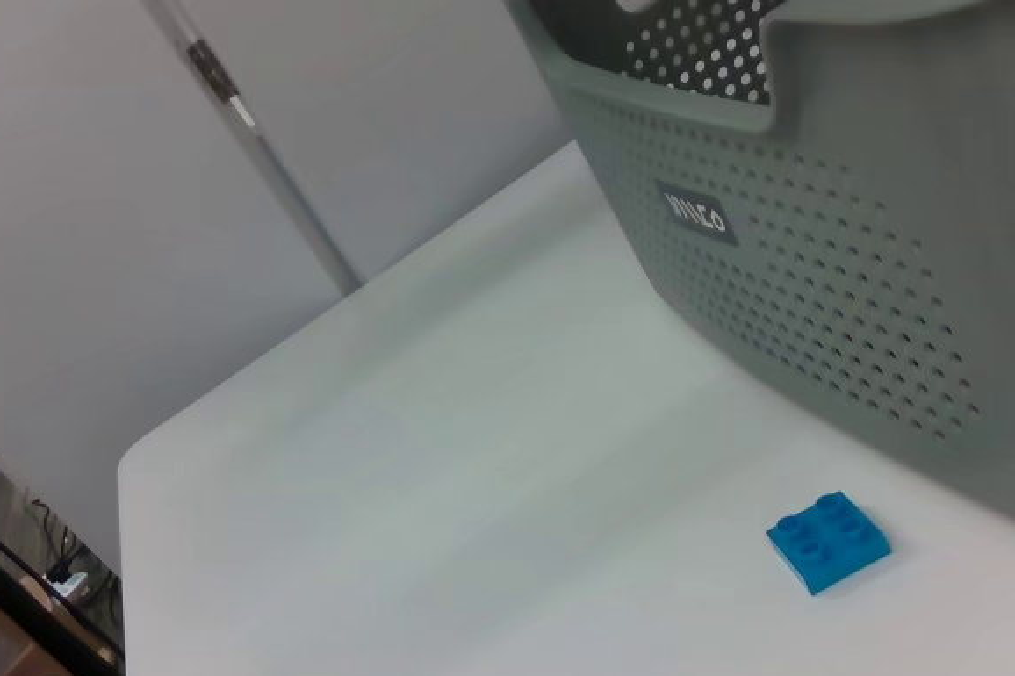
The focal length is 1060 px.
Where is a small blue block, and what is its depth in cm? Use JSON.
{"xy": [826, 541], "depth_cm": 37.8}
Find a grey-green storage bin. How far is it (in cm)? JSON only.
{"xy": [801, 157], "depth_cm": 30.1}
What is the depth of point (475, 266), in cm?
73.3
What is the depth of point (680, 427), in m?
0.484
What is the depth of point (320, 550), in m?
0.561
